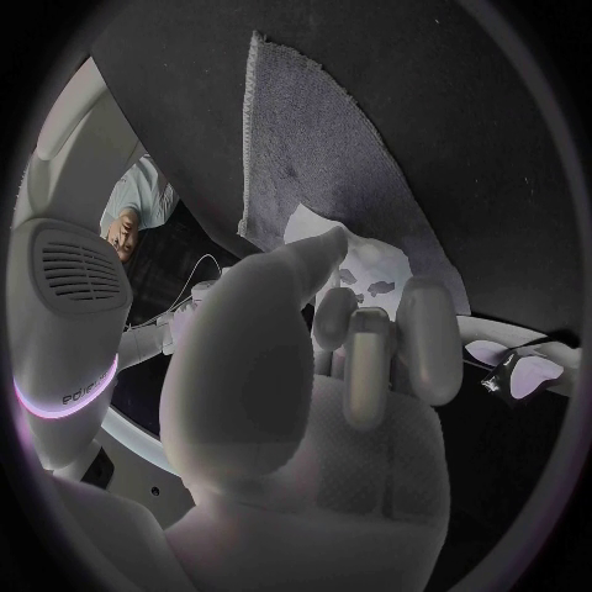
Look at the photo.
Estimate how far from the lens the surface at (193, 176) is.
Somewhere near 0.179 m.
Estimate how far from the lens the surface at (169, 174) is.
Somewhere near 0.198 m.
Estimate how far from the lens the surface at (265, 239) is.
Somewhere near 0.238 m.
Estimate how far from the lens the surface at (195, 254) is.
Somewhere near 1.150 m.
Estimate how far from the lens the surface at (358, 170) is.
Somewhere near 0.078 m.
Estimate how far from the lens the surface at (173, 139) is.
Somewhere near 0.115 m.
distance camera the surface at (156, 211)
0.677 m or so.
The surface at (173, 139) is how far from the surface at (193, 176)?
I'd say 0.066 m.
